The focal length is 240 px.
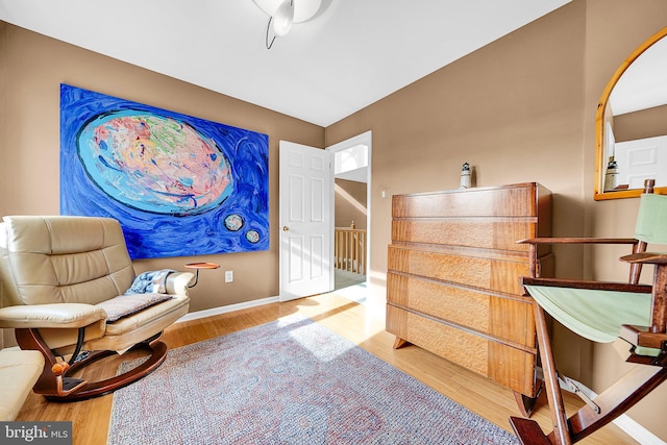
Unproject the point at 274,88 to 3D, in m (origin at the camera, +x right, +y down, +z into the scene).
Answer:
(-0.62, -1.41, 2.48)

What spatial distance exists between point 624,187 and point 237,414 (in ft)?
7.78

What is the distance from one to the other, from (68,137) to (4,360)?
171 cm

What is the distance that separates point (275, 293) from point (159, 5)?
2775 millimetres

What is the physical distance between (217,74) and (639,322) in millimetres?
3176

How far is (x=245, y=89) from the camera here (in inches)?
98.9

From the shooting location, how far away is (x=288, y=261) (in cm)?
299

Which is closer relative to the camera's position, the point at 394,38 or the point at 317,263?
the point at 394,38

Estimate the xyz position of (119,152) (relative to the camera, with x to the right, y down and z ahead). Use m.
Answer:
(-1.85, -0.60, 2.04)

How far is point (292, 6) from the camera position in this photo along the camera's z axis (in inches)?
56.9

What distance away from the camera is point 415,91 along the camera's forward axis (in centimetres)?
235

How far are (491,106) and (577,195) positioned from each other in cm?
87

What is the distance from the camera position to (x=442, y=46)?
1864 millimetres

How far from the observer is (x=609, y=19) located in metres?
1.32

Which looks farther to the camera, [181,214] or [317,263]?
[317,263]

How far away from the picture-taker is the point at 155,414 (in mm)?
1229

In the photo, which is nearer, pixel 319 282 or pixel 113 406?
pixel 113 406

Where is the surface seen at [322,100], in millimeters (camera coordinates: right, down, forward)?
(-126, -1408, 2730)

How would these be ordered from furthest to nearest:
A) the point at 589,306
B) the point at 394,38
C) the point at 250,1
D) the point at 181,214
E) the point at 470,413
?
1. the point at 181,214
2. the point at 394,38
3. the point at 250,1
4. the point at 470,413
5. the point at 589,306

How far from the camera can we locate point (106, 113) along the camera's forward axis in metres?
2.00

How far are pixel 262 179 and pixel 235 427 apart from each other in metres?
2.31

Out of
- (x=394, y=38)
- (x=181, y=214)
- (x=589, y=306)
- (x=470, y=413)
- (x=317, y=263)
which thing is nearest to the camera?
(x=589, y=306)

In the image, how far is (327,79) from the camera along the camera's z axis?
233 cm
